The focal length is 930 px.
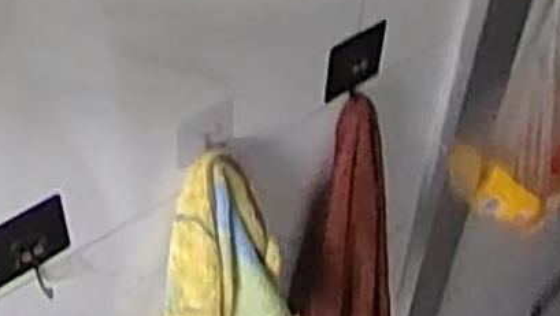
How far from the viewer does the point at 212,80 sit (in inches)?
27.63

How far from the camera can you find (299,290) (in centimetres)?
100.0

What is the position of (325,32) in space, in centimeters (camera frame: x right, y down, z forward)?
(3.7, -10.4, 77.4)

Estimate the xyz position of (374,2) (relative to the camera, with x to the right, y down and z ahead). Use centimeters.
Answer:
(8.0, -13.2, 79.2)

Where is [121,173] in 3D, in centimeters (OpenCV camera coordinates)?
(-11.9, 1.1, 69.1)

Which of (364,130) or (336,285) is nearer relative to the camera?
(364,130)

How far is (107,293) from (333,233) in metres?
0.234

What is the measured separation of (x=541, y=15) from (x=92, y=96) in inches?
21.60

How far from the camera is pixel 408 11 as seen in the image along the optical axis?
851 mm

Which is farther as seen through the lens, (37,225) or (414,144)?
(414,144)

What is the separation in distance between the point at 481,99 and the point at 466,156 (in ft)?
0.423

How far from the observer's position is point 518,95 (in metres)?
1.039

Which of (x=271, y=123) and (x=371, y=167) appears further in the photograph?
(x=371, y=167)

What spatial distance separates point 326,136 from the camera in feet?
2.894

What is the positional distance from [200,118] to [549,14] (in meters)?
0.460

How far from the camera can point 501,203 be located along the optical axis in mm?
1134

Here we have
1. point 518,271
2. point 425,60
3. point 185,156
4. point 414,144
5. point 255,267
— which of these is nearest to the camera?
point 185,156

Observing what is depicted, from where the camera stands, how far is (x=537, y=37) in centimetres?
100.3

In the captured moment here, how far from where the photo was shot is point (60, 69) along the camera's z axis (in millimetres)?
605

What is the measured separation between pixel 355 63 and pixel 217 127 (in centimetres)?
15.1

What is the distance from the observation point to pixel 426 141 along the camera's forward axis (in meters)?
1.016

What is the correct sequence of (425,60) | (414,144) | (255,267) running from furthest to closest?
(414,144) > (425,60) > (255,267)

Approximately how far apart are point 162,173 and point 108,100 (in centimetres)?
10.1
